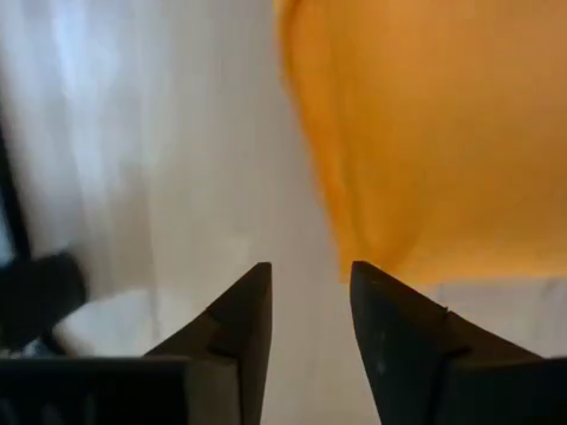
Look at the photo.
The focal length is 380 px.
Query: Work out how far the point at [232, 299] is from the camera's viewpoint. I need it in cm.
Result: 7.9
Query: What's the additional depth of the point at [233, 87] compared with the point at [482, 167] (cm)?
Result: 5.7
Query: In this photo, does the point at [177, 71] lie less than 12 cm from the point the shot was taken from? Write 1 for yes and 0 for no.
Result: 0
